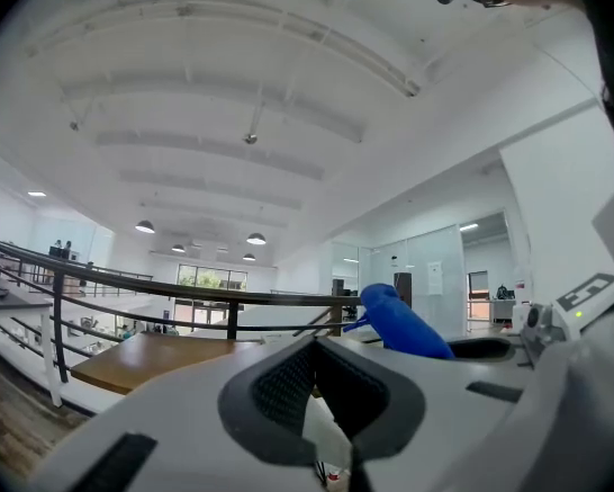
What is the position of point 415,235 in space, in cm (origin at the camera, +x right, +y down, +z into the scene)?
(245.2, -24.9, 344.5)

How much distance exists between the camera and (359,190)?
98.36 inches

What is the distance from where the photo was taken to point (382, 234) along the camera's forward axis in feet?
14.012

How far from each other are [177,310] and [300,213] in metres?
5.608

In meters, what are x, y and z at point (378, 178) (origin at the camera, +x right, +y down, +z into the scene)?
(0.960, -0.923, 2.119)

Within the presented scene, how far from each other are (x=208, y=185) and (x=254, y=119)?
2.515m

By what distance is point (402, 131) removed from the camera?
5.802 ft

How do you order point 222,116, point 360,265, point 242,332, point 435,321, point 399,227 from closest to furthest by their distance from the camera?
1. point 242,332
2. point 222,116
3. point 435,321
4. point 399,227
5. point 360,265

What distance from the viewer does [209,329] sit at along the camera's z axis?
0.923 m

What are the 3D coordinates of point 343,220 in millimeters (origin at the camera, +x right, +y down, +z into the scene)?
(614, -440, 2804)

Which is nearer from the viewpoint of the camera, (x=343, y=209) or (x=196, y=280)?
(x=343, y=209)

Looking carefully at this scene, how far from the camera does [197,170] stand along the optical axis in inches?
130.76

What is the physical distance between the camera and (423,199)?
301.8 centimetres

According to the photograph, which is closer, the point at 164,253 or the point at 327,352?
the point at 327,352

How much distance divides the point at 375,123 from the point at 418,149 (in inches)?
46.53

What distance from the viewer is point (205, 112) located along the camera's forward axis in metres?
2.140

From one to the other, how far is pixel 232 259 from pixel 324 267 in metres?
3.690

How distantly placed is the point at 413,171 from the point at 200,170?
4060 millimetres

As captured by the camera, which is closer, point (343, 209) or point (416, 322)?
point (416, 322)

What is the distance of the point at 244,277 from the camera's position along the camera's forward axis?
5.815 m

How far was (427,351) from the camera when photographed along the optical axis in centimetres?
11.2

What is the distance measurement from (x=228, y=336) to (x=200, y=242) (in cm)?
582.8

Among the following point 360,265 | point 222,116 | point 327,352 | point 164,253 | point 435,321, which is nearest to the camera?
point 327,352
